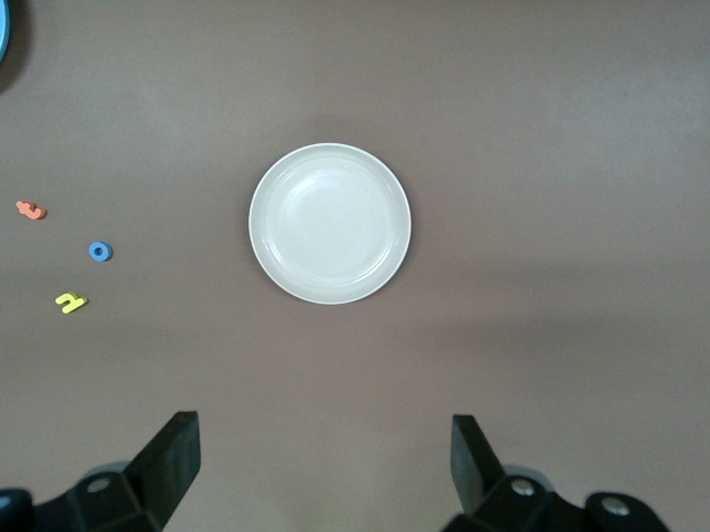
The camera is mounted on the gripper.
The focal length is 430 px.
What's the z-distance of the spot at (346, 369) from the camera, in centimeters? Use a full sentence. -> The camera sees the spot at (346, 369) at a depth of 59.2 cm.
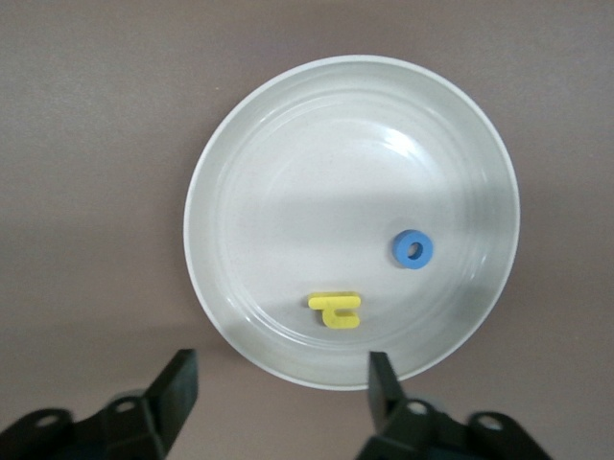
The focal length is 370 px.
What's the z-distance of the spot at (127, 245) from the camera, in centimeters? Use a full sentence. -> The camera sees the spot at (127, 245) at a depth of 22.9 cm.
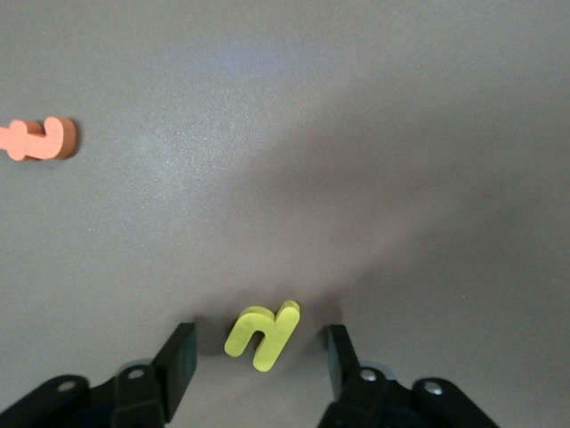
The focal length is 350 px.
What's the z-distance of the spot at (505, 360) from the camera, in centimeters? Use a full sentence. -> The camera sees the spot at (505, 360) at a depth of 15.1 cm.
